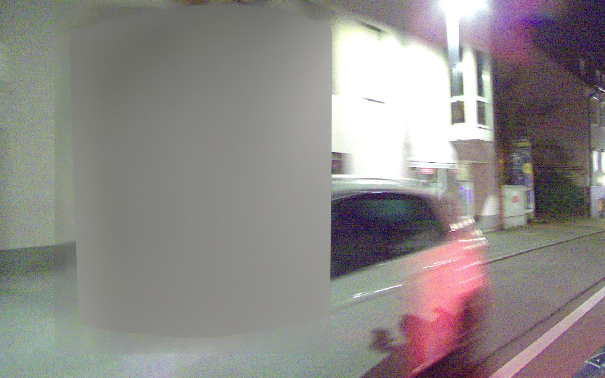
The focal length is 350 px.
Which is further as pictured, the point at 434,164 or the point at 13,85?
the point at 434,164

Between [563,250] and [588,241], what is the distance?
8.34 ft

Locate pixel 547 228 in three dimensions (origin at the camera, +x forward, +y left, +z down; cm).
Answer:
(1338, -942, 144)

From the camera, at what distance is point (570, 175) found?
18.2 m

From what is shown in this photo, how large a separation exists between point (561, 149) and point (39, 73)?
2167 centimetres

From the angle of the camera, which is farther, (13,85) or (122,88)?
(122,88)

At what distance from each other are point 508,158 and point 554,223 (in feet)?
11.6

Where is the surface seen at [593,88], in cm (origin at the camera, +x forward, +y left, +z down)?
(1999, -1680, -561)

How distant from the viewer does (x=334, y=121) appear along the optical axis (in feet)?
26.9

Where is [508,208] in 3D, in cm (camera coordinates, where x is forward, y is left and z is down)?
(1348, -796, 71)

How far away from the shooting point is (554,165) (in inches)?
734

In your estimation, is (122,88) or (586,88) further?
(586,88)

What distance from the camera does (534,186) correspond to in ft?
54.8

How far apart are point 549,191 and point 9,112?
2155 cm

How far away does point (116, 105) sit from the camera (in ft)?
18.2

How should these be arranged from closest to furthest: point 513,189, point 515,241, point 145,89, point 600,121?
1. point 145,89
2. point 515,241
3. point 513,189
4. point 600,121

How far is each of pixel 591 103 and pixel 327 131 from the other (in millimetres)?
19888

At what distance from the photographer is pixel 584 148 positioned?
1969 cm

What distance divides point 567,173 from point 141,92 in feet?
68.2

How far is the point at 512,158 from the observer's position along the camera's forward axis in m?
16.9

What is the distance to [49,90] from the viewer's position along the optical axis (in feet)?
16.6

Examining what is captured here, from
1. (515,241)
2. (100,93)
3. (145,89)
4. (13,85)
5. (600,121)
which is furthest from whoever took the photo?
(600,121)

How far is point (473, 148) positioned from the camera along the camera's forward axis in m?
11.8
